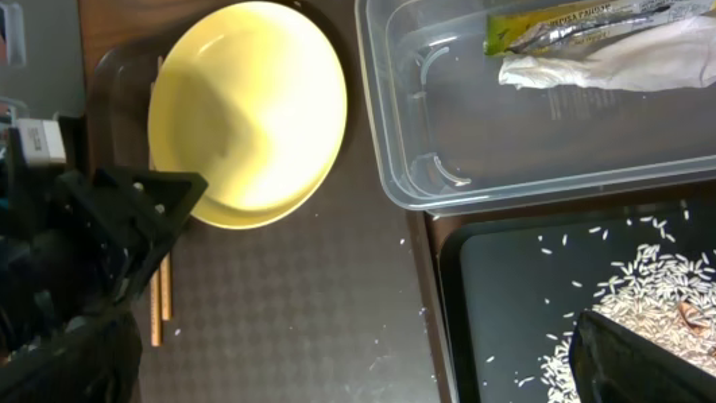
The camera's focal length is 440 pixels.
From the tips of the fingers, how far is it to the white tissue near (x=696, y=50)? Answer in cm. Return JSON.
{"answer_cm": 28.2}

